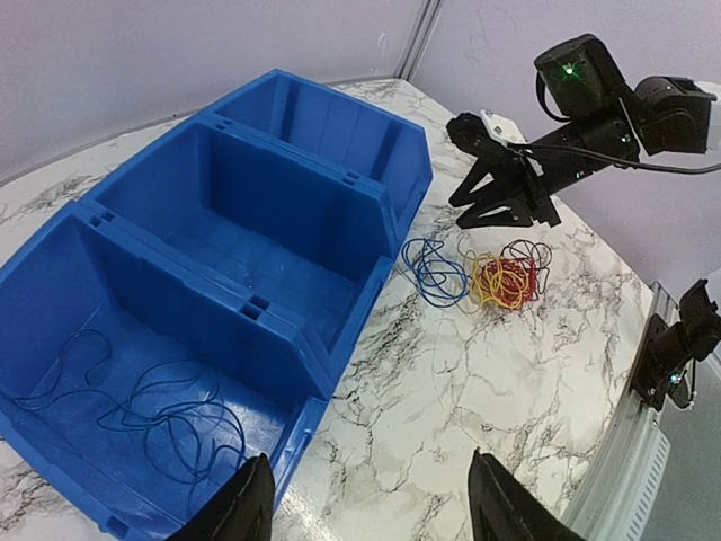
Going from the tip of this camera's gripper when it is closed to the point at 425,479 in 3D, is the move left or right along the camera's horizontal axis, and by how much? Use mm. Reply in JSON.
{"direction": "right", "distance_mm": 48}

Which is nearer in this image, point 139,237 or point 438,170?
point 139,237

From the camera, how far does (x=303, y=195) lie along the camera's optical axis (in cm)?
33.6

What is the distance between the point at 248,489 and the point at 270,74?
1.480 feet

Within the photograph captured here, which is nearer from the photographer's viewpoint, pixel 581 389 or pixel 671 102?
pixel 671 102

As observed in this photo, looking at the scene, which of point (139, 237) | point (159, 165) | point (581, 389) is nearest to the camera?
point (139, 237)

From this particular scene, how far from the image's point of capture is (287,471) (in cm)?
21.9

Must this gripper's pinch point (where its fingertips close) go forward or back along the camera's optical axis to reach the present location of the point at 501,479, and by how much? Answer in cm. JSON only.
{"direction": "back", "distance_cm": 1.9}

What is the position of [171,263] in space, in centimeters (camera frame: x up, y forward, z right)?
(0.9, 21.7, -12.3)

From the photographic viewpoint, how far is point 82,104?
37.8 centimetres

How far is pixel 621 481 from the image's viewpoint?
1.091 feet

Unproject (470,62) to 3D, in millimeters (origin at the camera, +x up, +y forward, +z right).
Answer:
(460, 705, 220)

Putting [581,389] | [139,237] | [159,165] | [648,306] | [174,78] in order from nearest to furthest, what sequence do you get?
[139,237], [159,165], [581,389], [174,78], [648,306]

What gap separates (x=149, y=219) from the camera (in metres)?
0.314

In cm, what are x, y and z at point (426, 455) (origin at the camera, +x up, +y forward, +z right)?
(-15.5, 30.6, 5.2)

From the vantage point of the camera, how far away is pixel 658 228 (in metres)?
0.576

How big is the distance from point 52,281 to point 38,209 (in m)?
0.207

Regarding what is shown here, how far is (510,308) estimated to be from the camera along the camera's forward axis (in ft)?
1.380

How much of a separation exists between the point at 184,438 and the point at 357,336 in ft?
0.529

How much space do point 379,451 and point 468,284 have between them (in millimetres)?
229

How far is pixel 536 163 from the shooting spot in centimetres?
32.5

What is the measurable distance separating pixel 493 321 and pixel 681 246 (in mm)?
485

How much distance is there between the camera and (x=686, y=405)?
436 mm

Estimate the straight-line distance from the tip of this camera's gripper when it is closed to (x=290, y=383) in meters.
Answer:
0.169

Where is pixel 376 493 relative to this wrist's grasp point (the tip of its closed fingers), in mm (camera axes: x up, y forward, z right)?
(-122, 183, 7)

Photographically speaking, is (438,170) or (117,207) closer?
(117,207)

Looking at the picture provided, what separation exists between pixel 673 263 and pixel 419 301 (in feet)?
1.868
